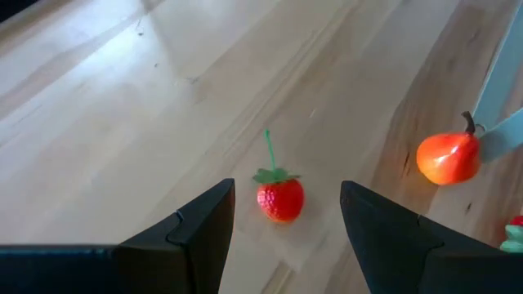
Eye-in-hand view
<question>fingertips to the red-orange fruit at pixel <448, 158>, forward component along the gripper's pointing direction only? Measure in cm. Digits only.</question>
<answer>4.0</answer>
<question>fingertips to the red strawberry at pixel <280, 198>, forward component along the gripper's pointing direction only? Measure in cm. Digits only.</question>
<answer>3.1</answer>
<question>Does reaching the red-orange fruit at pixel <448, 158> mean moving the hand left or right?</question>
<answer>right</answer>
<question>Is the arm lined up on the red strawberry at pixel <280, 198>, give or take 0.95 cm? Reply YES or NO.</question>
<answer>NO</answer>
